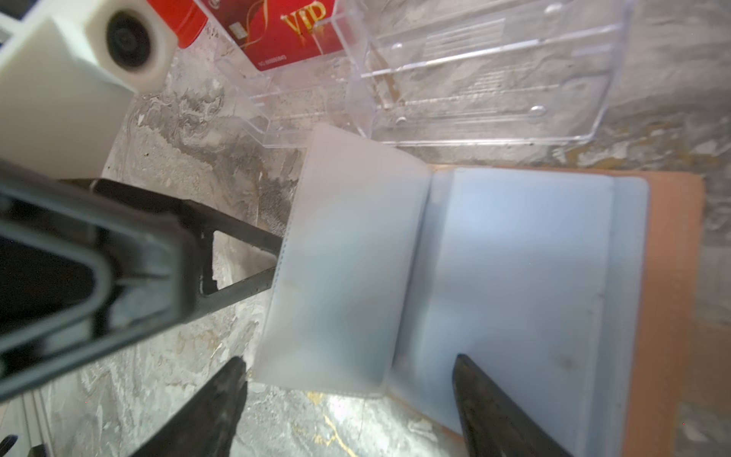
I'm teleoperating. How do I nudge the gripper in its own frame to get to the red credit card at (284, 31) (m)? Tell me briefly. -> 0.04 m to the left, 0.12 m up and 0.12 m forward.
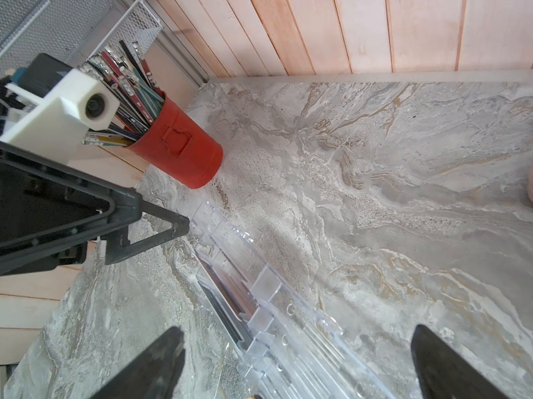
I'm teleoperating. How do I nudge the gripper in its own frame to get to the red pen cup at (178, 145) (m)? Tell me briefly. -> 0.18 m to the left, 0.01 m up and 0.28 m forward.
